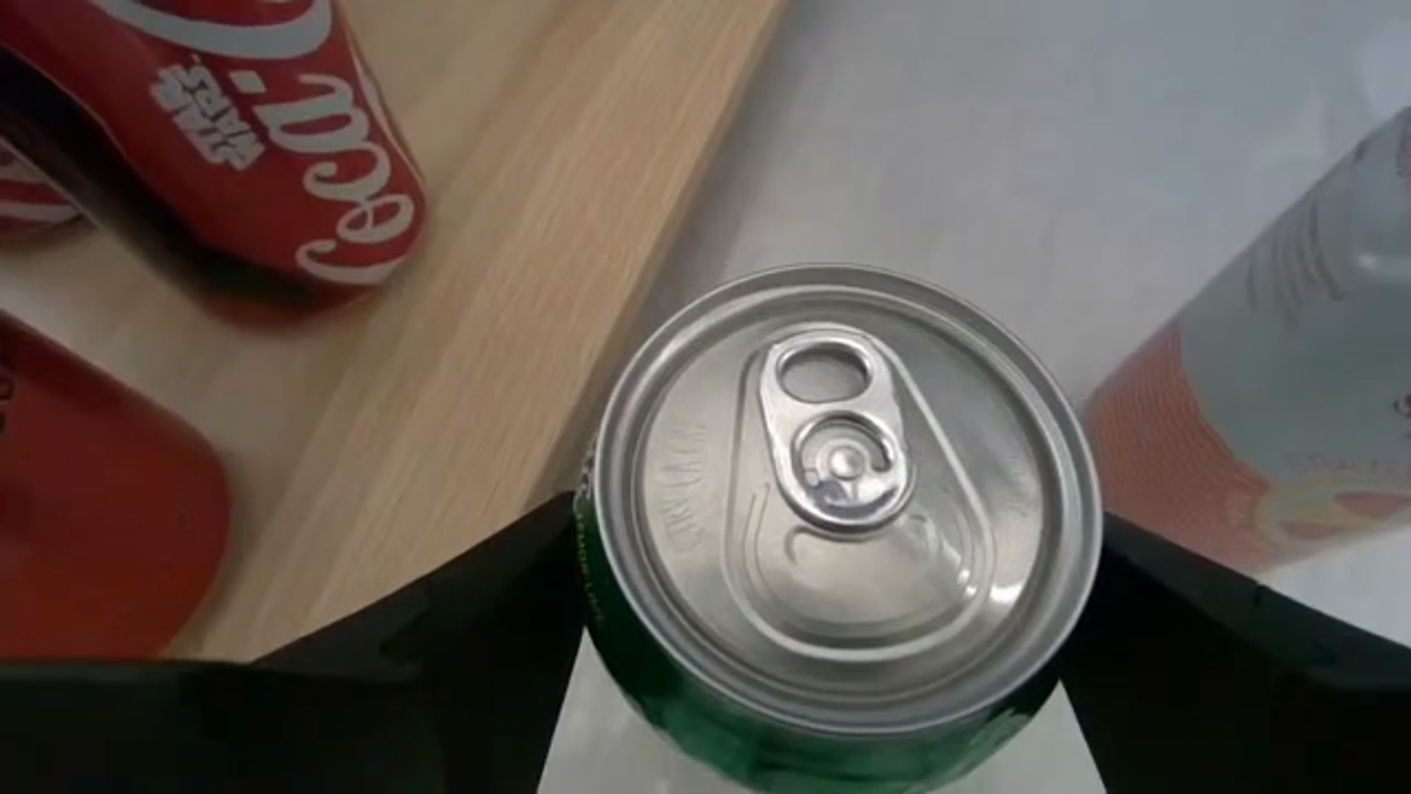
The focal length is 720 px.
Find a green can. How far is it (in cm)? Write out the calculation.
Location: (841, 510)
Edges: (597, 448), (1075, 622)
Apparent span = √((1075 - 597)² + (622 - 448)²) = 509 px
Physical span ≈ 5.3 cm
Distance from the camera = focal length × physical span / apparent span = 720 × 5.3 / 509 = 7.5 cm
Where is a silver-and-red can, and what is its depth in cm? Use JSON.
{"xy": [36, 208], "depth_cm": 17.2}
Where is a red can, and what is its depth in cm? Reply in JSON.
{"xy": [192, 109], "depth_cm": 11.4}
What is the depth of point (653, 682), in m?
0.07
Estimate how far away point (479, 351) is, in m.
0.16
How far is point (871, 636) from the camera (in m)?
0.07
